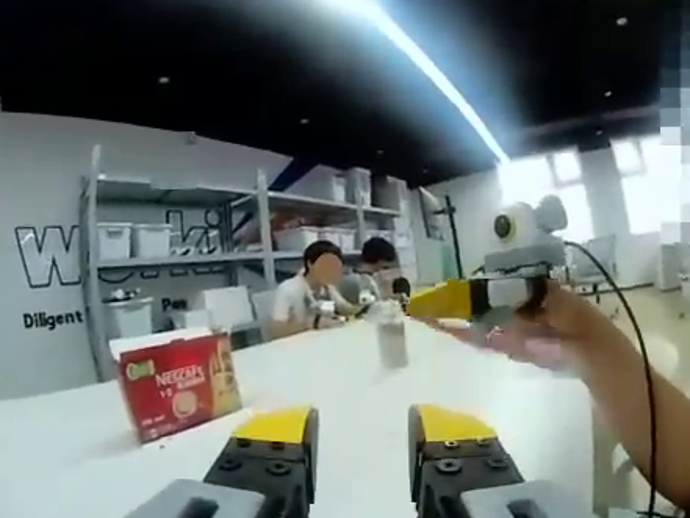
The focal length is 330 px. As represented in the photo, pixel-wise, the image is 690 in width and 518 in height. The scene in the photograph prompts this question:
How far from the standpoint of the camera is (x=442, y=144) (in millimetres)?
4493

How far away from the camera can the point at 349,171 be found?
4105mm

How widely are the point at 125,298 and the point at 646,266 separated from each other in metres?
5.841

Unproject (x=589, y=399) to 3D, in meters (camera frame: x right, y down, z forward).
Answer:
(0.375, 0.224, 0.375)

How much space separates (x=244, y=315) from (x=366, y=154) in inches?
114.03

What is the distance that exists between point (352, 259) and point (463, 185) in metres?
2.538

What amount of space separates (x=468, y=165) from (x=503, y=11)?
10.611 feet

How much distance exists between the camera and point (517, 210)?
0.892 feet

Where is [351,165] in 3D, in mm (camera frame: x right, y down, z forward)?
(77, -1355, 4645)

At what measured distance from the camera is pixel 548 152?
4153mm

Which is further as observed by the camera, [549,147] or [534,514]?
[549,147]

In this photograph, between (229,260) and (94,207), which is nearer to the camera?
(94,207)

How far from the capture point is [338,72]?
2.579 metres

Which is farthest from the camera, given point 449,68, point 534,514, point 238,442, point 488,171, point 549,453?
point 488,171

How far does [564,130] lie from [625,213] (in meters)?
1.518

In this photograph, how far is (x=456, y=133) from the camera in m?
4.135

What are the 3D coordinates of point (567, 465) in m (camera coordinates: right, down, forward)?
(0.243, 0.236, 0.253)

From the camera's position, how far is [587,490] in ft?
0.651

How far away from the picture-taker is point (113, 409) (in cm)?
58.9

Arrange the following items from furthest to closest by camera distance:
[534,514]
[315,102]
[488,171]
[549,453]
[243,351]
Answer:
[488,171]
[315,102]
[243,351]
[549,453]
[534,514]

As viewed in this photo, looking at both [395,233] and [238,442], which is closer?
[238,442]

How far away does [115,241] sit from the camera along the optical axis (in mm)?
1773

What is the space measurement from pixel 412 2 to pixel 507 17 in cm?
79.2
